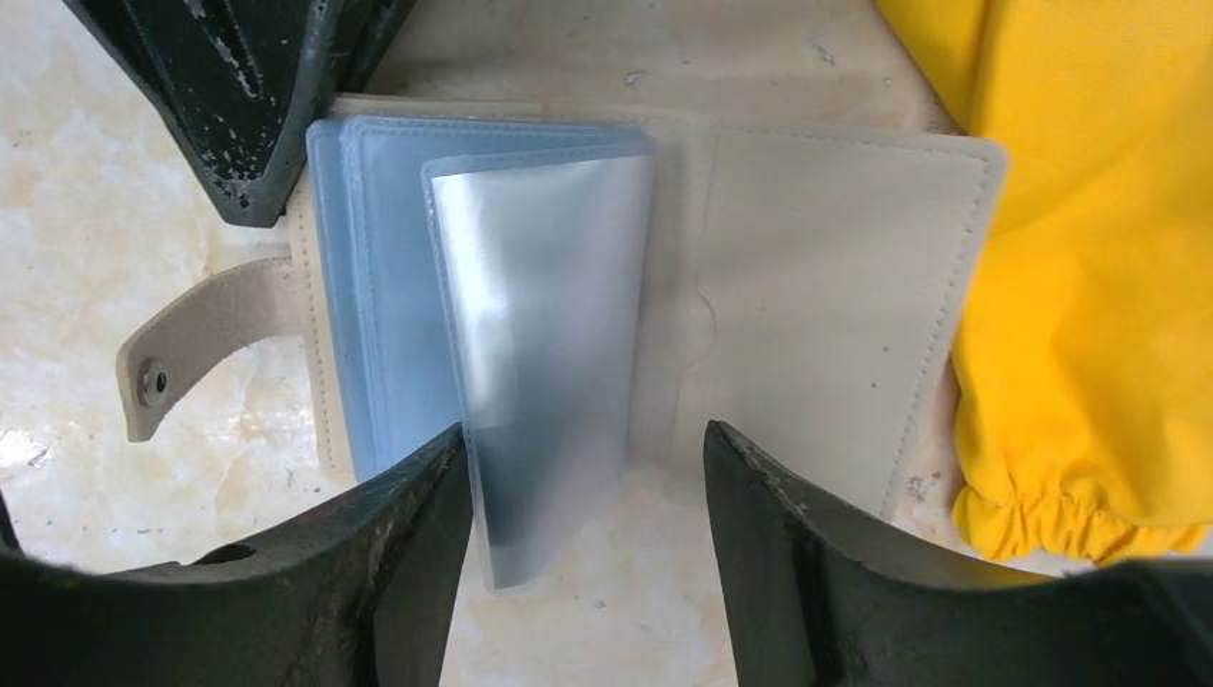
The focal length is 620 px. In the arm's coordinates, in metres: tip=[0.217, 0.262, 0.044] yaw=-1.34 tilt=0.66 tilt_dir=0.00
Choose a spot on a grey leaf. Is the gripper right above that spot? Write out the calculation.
Grey leaf: at (544, 329)
Going straight down, the gripper lands at: (590, 433)
Gap right in the image ≈ -0.011 m
Gap up in the image ≈ 0.028 m
Image right, in the arm's axes = (cos(yaw), sin(yaw)) = (cos(-1.34), sin(-1.34)) = (0.229, -0.973)
Image up, in the arm's axes = (-sin(yaw), cos(yaw)) = (0.973, 0.229)
Move = gap right * image right + gap up * image up = -0.011 * (0.229, -0.973) + 0.028 * (0.973, 0.229) = (0.025, 0.017) m
Goal = tip + move = (0.217, 0.262) + (0.025, 0.017) = (0.242, 0.279) m
Length of the move = sqrt(0.025^2 + 0.017^2) = 0.030 m
Lined up (within 0.02 m)? 0.030 >= 0.02, so no
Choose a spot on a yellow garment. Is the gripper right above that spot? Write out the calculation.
Yellow garment: at (1087, 286)
Going straight down, the gripper lands at: (590, 433)
Gap right in the image ≈ 0.140 m
Gap up in the image ≈ 0.033 m
Image right, in the arm's axes = (cos(yaw), sin(yaw)) = (cos(-1.34), sin(-1.34)) = (0.229, -0.973)
Image up, in the arm's axes = (-sin(yaw), cos(yaw)) = (0.973, 0.229)
Move = gap right * image right + gap up * image up = 0.140 * (0.229, -0.973) + 0.033 * (0.973, 0.229) = (0.064, -0.129) m
Goal = tip + move = (0.217, 0.262) + (0.064, -0.129) = (0.281, 0.133) m
Length of the move = sqrt(0.064^2 + (-0.129)^2) = 0.144 m
Lined up (within 0.02 m)? 0.144 >= 0.02, so no
